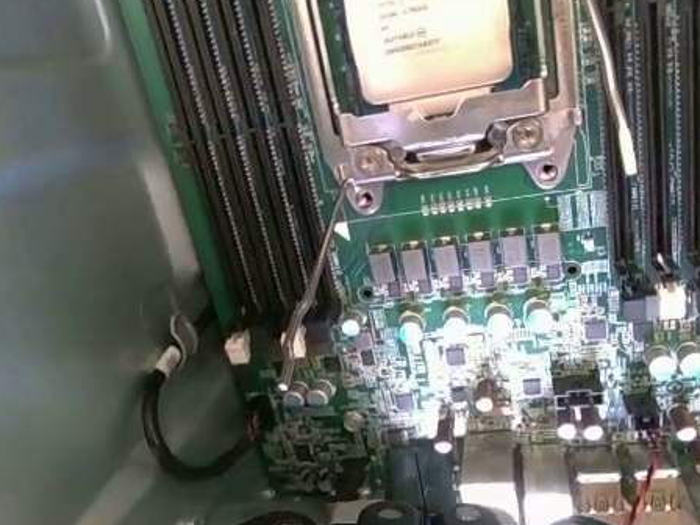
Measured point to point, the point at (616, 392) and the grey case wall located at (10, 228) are 18.6 centimeters apart.
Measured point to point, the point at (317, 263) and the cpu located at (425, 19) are 7.7 centimeters apart.
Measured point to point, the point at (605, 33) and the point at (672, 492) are 14.4 centimeters apart.
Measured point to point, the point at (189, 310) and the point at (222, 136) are 6.2 centimeters apart.
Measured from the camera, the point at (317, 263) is 19.4 centimeters away.
